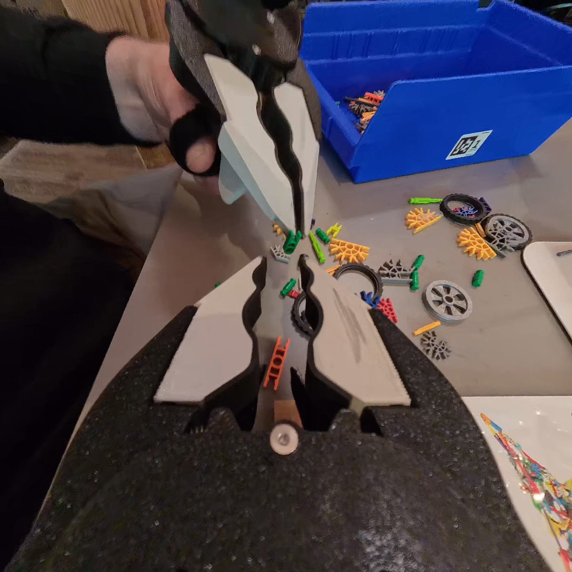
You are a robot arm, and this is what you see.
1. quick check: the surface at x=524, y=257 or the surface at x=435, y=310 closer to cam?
the surface at x=435, y=310
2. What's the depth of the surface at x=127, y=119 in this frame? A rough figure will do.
21 cm
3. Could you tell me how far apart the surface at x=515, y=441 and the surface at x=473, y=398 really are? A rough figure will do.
3 cm
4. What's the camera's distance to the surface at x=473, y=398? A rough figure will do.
16 cm
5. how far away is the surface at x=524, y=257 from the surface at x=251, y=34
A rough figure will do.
30 cm
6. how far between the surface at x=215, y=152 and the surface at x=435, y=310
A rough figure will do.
20 cm
